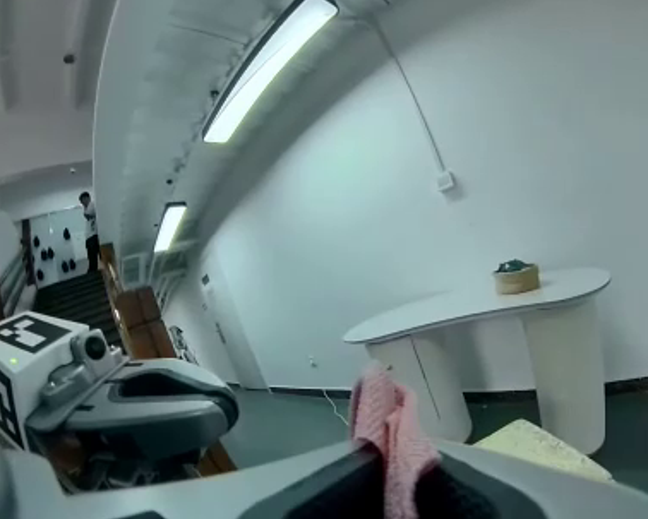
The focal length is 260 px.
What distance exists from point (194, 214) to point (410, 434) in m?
4.043

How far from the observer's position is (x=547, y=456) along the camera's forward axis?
13.70 inches

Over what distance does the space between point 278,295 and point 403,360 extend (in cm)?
173.4

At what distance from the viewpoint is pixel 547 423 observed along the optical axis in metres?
0.637

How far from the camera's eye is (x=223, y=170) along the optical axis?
9.599 ft

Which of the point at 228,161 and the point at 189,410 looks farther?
the point at 228,161

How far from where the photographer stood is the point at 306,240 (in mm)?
2141

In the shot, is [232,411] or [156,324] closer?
[232,411]

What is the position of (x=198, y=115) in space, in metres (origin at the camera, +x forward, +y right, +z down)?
(2.000, -1.042, -1.155)

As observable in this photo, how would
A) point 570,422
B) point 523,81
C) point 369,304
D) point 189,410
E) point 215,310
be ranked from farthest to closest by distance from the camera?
1. point 215,310
2. point 369,304
3. point 523,81
4. point 570,422
5. point 189,410

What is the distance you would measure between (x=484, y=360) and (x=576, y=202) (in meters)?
0.989

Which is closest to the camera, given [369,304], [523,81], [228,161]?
[523,81]

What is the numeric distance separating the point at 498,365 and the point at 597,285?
868 millimetres

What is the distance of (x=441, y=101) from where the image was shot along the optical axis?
4.010 ft

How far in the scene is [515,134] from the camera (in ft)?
3.205

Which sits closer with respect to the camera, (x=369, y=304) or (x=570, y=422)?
(x=570, y=422)

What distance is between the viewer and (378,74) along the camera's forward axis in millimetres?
1473

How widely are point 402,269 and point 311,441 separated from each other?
143.0cm

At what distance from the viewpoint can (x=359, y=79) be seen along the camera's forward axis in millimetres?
1577

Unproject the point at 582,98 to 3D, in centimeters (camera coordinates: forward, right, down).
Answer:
(71.6, 106.1, -80.7)

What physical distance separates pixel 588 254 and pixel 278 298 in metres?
2.456

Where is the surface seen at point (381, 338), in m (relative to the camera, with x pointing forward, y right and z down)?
(0.992, 0.226, 0.319)

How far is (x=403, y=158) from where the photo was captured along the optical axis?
1434 millimetres
